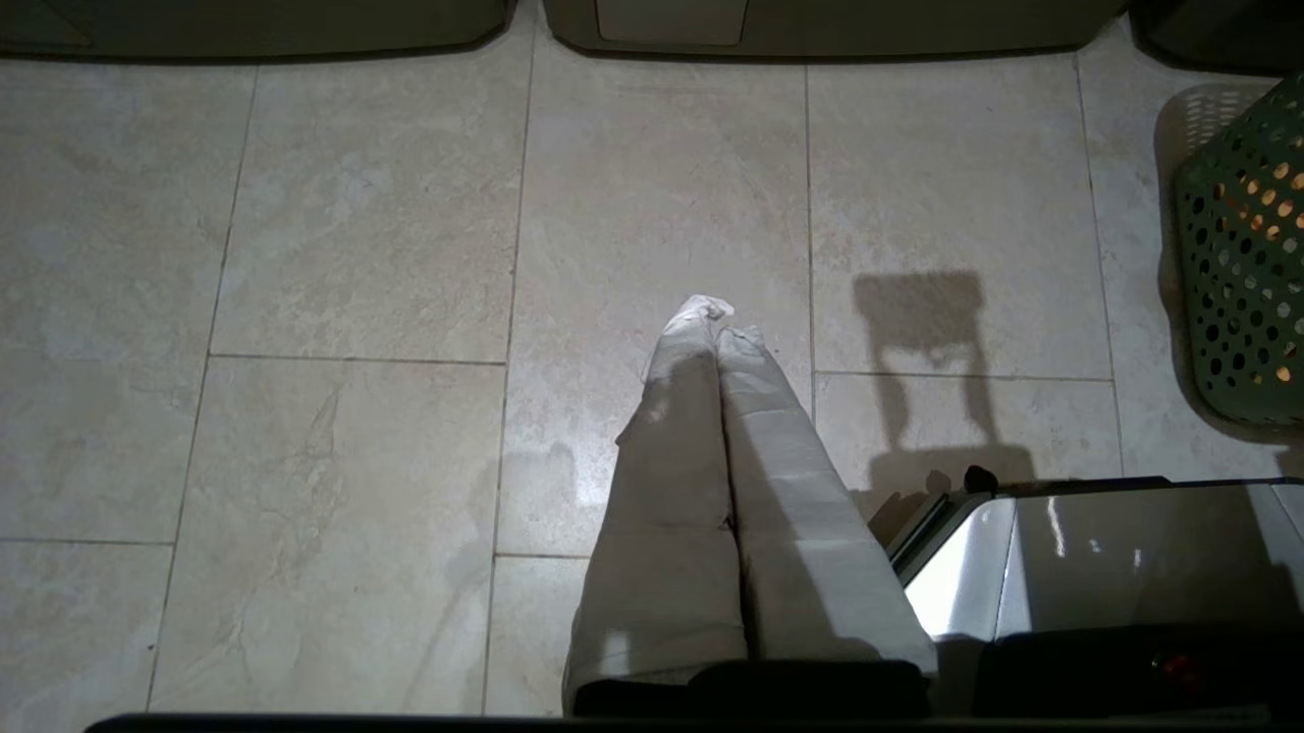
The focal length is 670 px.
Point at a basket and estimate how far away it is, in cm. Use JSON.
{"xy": [1244, 255], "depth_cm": 68.7}
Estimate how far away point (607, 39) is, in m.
0.82
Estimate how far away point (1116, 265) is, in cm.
79.7
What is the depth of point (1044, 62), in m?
0.86
